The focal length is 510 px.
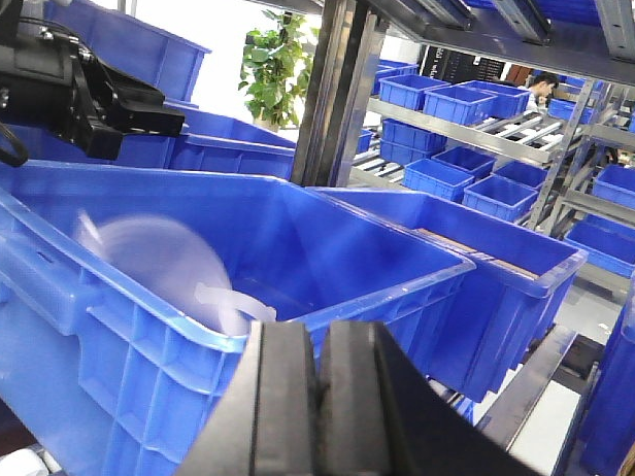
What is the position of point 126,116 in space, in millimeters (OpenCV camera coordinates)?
(-137, -87, 360)

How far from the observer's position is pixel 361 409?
3.49 inches

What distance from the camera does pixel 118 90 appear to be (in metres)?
0.364

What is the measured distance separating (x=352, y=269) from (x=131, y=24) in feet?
2.608

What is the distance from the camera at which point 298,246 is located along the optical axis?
70.6 cm

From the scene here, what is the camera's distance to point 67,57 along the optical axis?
0.356 meters

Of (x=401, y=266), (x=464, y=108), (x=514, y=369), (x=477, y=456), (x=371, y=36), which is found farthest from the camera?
(x=464, y=108)

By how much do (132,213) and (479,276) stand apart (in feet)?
1.311

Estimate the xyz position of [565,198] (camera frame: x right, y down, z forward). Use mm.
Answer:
(1249, -201, 2569)

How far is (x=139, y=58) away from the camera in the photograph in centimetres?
113.3

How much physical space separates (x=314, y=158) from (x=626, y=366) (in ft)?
1.918

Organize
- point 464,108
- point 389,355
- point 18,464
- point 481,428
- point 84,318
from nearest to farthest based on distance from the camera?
point 389,355, point 84,318, point 18,464, point 481,428, point 464,108

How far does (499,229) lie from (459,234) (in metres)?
0.079

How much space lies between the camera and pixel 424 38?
907mm

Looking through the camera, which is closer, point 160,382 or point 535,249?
point 160,382

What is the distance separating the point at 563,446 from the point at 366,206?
0.450 m

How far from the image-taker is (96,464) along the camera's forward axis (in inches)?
12.95

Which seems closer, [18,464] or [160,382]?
[160,382]

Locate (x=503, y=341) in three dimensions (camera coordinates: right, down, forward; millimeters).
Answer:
(219, 122, 607)

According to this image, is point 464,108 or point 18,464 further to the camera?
point 464,108

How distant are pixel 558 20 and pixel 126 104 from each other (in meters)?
0.717

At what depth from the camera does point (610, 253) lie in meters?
2.508

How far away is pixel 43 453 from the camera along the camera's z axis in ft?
1.256
